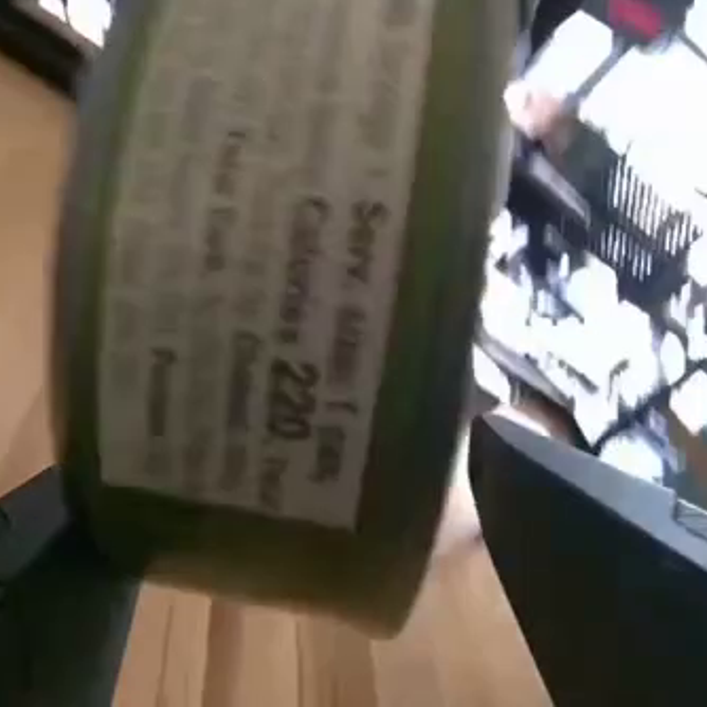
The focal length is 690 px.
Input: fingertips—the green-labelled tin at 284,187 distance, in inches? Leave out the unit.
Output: 2.3
